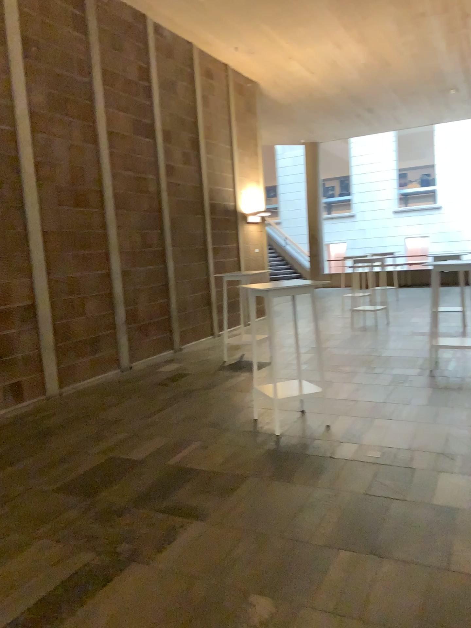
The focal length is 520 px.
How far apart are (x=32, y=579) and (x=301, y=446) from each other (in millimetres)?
2009

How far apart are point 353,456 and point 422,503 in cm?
72

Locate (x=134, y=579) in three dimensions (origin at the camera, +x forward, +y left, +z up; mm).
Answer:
(2406, 469, -1231)

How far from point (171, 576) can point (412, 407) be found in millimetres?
2745

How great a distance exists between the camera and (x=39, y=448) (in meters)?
4.09

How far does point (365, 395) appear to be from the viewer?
4.79m

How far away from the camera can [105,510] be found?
3.06 m

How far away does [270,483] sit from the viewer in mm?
3275

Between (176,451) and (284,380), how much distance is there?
1.21 m

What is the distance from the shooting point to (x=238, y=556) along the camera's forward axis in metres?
2.51

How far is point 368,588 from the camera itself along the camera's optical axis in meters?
2.23

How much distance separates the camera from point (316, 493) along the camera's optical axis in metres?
3.11

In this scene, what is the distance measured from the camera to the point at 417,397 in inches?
183

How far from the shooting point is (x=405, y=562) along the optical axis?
2.39 meters

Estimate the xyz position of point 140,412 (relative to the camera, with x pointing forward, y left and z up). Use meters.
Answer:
(4.89, 0.91, -0.94)

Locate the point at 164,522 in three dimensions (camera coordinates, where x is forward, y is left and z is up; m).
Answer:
(2.88, 0.40, -1.16)
